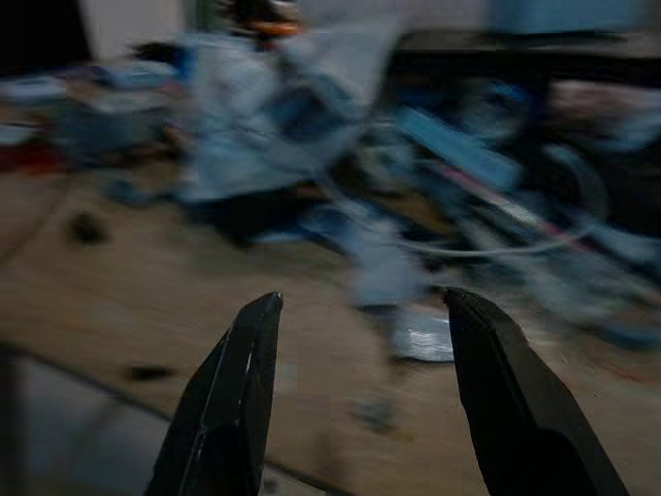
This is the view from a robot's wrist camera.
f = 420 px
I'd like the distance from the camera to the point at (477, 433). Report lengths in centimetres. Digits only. 9
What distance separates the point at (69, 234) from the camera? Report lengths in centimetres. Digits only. 29
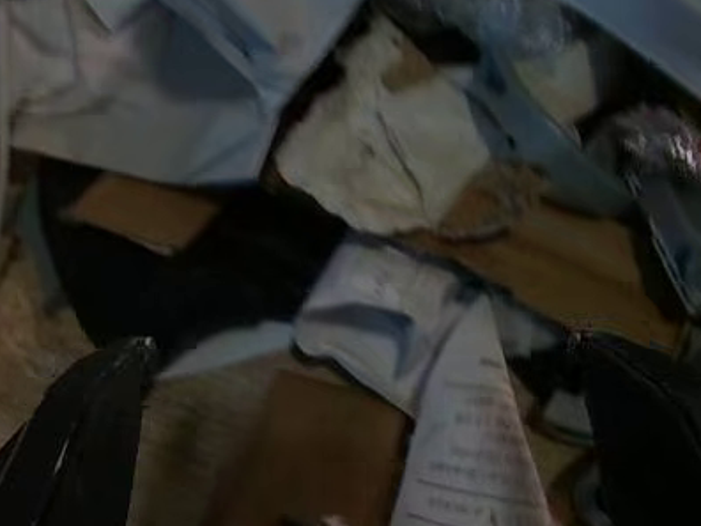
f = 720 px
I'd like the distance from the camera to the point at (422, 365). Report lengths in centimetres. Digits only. 19
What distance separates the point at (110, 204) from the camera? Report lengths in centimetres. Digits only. 21
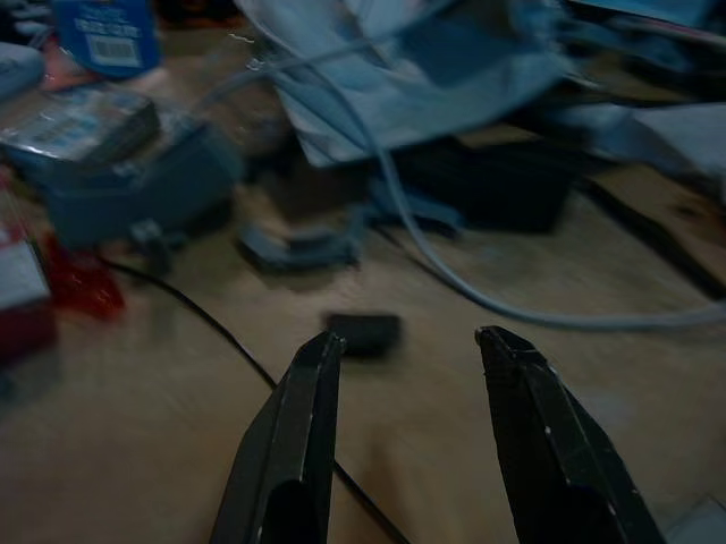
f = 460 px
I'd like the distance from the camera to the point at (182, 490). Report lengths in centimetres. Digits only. 15
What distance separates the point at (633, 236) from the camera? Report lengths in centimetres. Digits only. 23
